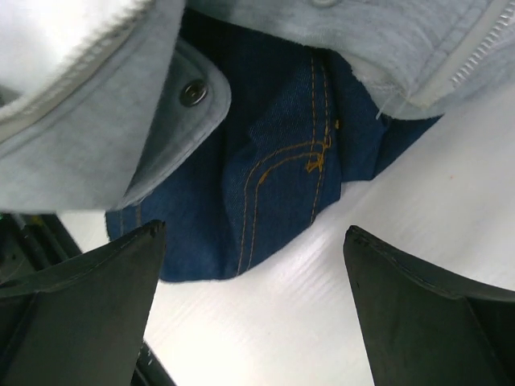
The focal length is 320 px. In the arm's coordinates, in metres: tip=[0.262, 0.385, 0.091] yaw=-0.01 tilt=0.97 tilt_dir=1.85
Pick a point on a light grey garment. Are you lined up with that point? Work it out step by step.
Light grey garment: pixel (105, 153)
Spot straight below the gripper: (280, 225)
Error right in the picture ≈ -0.026 m
Error up in the picture ≈ 0.029 m
Picture right, in the arm's axes = (cos(yaw), sin(yaw)) = (cos(-0.01), sin(-0.01)) = (1.000, -0.010)
Picture up, in the arm's axes = (-sin(yaw), cos(yaw)) = (0.010, 1.000)
Move = error right * picture right + error up * picture up = -0.026 * (1.000, -0.010) + 0.029 * (0.010, 1.000) = (-0.026, 0.029) m
Goal = tip + move = (0.262, 0.385) + (-0.026, 0.029) = (0.236, 0.414) m
Length of the move = sqrt((-0.026)^2 + 0.029^2) = 0.039 m
Lined up (within 0.02 m)? 0.039 >= 0.02, so no
